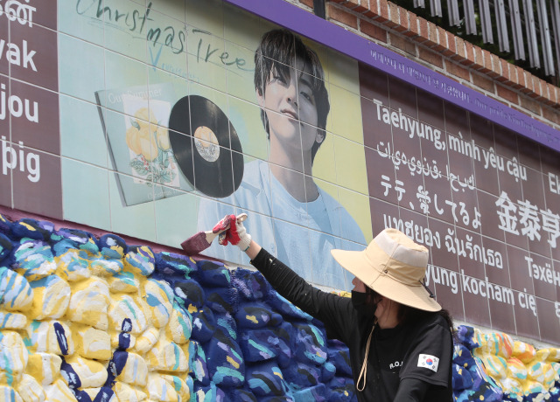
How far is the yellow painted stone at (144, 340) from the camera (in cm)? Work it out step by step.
Endpoints: (133, 351), (158, 329)
Actual size ~ 13.6 cm
Size in the image = sqrt((158 - 133)**2 + (351 - 329)**2) = 33 px
Focal length ~ 980 px
Depth = focal length * actual size / size in the image = 980 * 13.6 / 33 = 403.9 cm
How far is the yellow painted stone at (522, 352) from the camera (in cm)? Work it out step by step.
Endpoints: (512, 352), (536, 352)
Actual size ~ 14.9 cm
Size in the image = 536 - 512 = 24 px
Depth = focal length * actual size / size in the image = 980 * 14.9 / 24 = 608.4 cm
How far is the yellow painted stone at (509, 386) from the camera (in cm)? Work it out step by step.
Endpoints: (500, 383), (522, 385)
Actual size ~ 13.6 cm
Size in the image = sqrt((522 - 500)**2 + (385 - 383)**2) = 22 px
Depth = focal length * actual size / size in the image = 980 * 13.6 / 22 = 605.8 cm
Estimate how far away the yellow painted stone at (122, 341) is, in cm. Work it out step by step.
Endpoints: (110, 339), (135, 342)
Actual size ~ 10.2 cm
Size in the image = sqrt((135 - 110)**2 + (342 - 339)**2) = 25 px
Depth = focal length * actual size / size in the image = 980 * 10.2 / 25 = 399.8 cm
